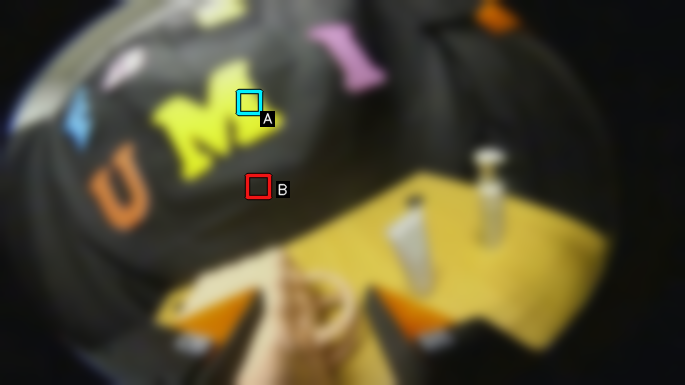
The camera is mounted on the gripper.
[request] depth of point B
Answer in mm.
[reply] 514 millimeters
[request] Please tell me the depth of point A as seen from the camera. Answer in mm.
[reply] 452 millimeters
